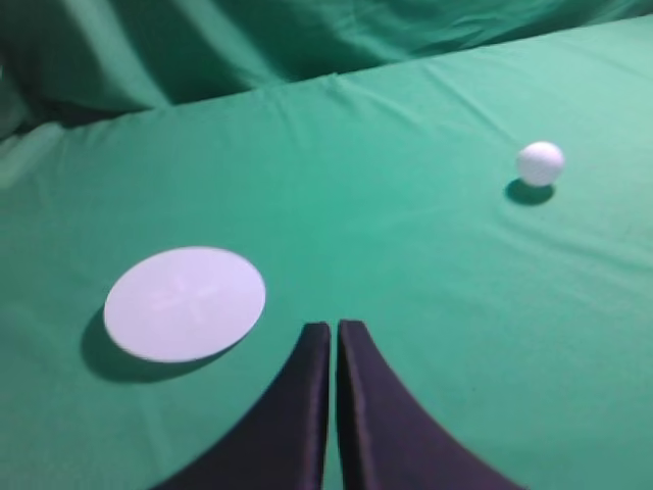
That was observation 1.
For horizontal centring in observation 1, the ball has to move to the left.
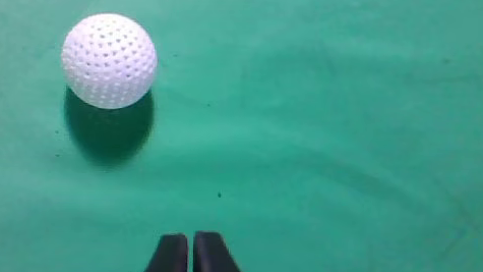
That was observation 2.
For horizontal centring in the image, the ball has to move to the right.
